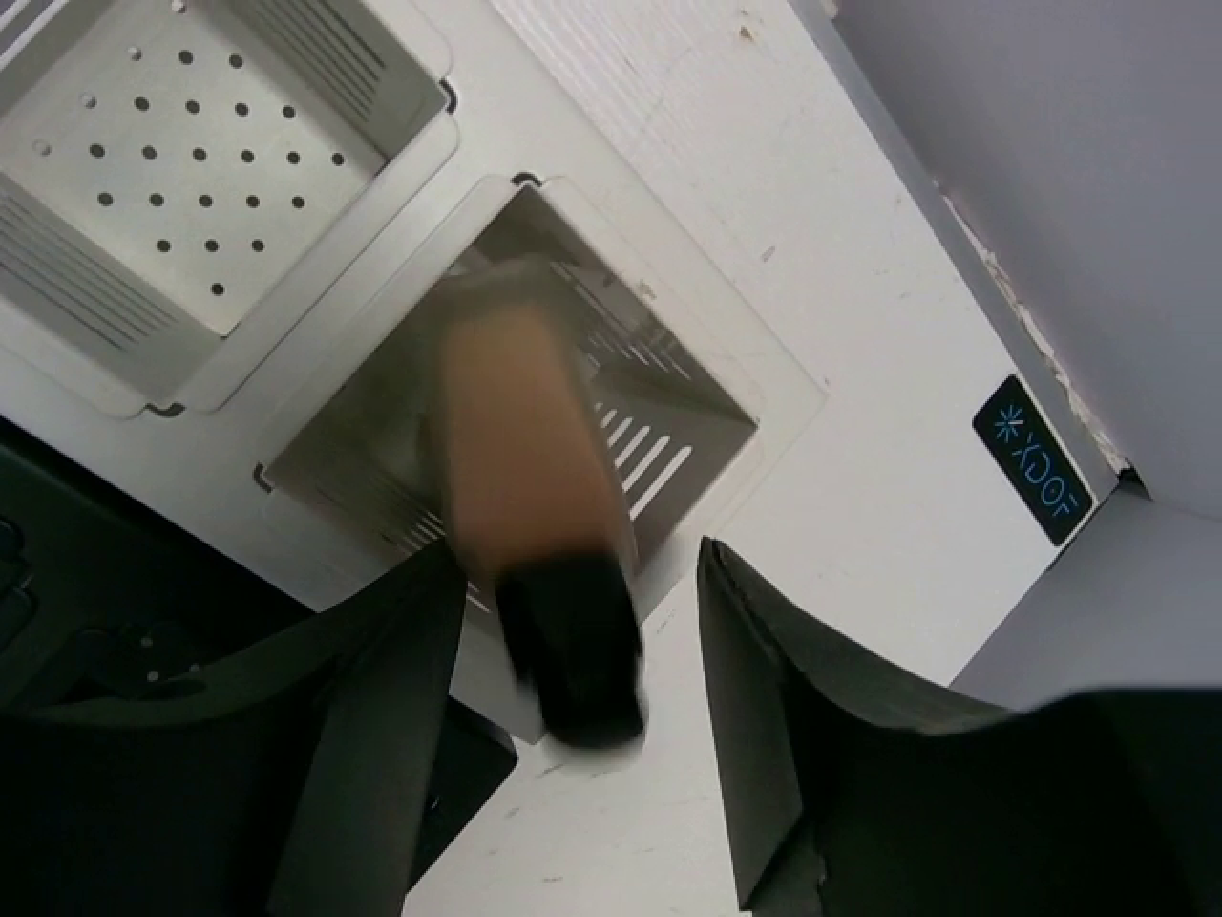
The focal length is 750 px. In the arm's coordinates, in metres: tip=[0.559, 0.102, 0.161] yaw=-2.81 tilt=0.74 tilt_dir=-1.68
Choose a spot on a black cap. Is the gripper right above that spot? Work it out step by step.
Black cap: pixel (566, 602)
Where the gripper would land: (580, 553)
Error right in the image ≈ -0.012 m
Error up in the image ≈ 0.004 m
Image right, in the arm's axes = (cos(yaw), sin(yaw)) = (cos(-2.81), sin(-2.81)) = (-0.946, -0.326)
Image up, in the arm's axes = (-sin(yaw), cos(yaw)) = (0.326, -0.946)
Move = error right · image right + error up · image up = -0.012 · (-0.946, -0.326) + 0.004 · (0.326, -0.946) = (0.013, 0.000) m
Goal = tip + move = (0.559, 0.102) + (0.013, 0.000) = (0.572, 0.102) m
Distance to move = √(0.013² + 0.000²) = 0.013 m
Lined up (within 0.02 m)? 0.013 < 0.02, so yes
